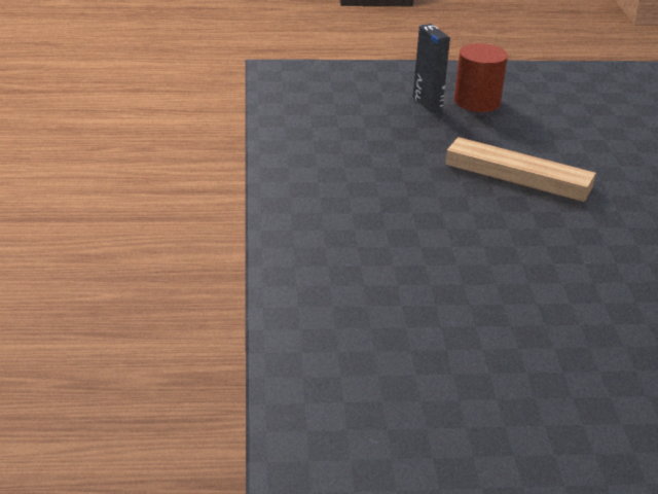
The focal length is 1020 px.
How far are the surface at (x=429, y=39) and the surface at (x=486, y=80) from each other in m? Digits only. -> 0.062
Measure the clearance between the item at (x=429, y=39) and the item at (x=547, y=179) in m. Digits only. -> 0.070
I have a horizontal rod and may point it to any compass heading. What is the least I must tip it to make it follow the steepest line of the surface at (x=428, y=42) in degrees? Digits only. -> 90
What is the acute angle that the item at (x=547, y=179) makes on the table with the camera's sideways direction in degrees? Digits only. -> 27
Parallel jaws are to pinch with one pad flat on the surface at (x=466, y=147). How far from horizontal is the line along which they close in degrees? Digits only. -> 90
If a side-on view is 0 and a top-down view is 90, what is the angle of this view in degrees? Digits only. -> 34
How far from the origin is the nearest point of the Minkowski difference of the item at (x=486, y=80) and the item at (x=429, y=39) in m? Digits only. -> 0.018
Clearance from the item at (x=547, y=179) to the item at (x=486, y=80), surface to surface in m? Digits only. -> 0.077
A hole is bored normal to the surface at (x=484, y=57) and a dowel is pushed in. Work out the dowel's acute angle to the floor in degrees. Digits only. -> 90
